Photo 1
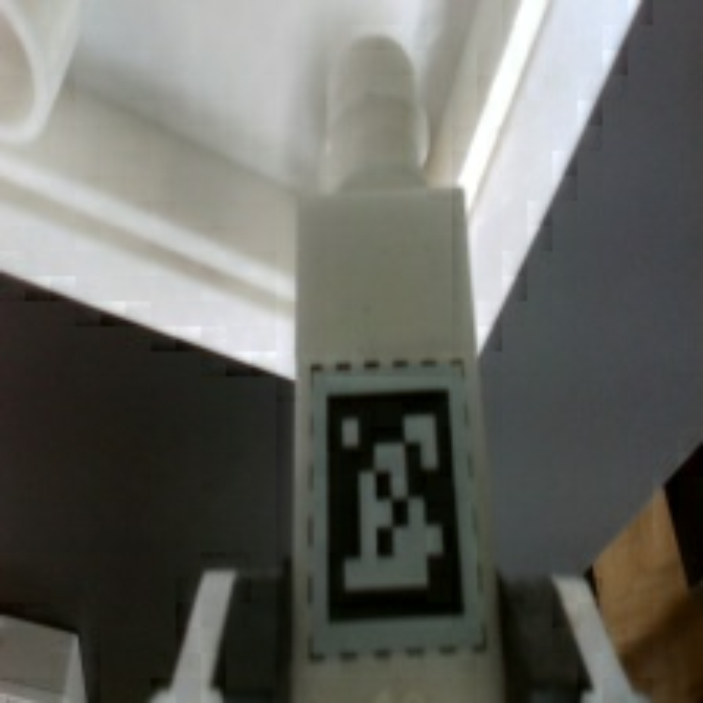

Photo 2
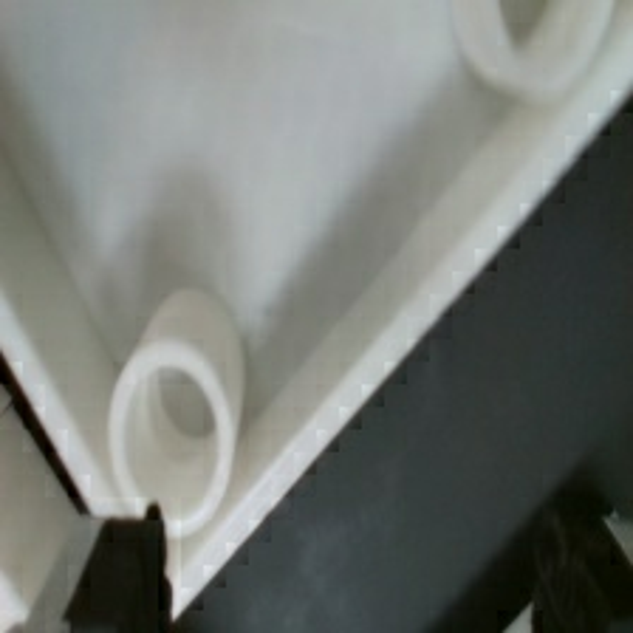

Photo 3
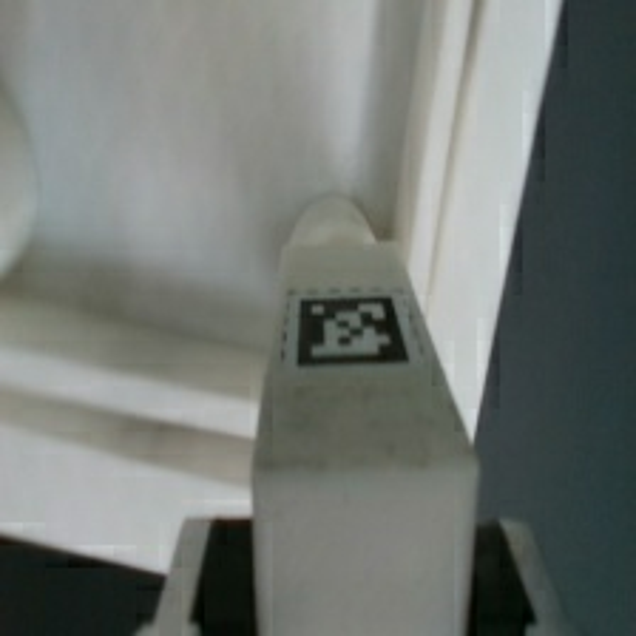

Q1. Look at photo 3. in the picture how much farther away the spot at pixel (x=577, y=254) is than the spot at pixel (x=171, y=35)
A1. around 2.4 centimetres

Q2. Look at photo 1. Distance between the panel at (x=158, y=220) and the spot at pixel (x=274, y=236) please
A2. around 3.7 centimetres

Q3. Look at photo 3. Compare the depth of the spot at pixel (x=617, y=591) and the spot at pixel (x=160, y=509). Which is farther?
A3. the spot at pixel (x=617, y=591)

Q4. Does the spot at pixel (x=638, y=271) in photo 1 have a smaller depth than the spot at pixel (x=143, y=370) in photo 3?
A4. nope

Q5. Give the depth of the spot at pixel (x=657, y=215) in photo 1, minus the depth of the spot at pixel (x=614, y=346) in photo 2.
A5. 3.2 centimetres

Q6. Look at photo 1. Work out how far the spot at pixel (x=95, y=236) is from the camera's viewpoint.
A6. around 16.3 centimetres

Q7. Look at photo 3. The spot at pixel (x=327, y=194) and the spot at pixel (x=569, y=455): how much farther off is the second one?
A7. around 2.6 centimetres

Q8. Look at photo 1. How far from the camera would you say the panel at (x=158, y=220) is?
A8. around 16.1 centimetres

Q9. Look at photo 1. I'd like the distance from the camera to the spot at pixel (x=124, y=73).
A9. around 16.6 centimetres

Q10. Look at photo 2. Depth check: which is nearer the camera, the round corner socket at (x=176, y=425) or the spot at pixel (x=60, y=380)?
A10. the spot at pixel (x=60, y=380)

